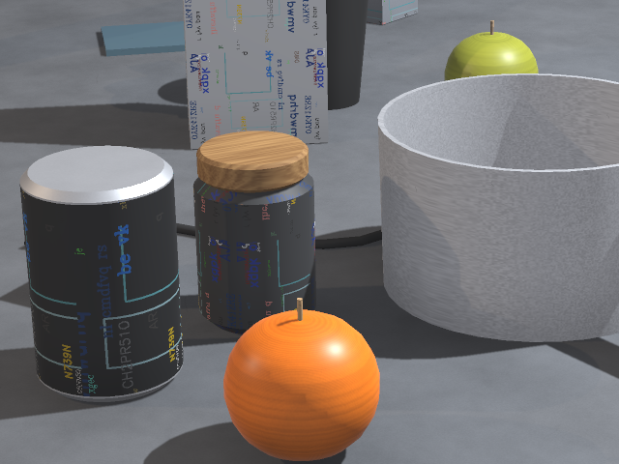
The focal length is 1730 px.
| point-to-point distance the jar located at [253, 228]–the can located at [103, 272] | 10 cm |
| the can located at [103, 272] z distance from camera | 82 cm |
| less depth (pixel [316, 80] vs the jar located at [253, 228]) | the jar located at [253, 228] |
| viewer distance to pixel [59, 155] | 85 cm |
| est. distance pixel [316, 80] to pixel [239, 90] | 5 cm |
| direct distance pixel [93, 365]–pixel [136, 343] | 2 cm |
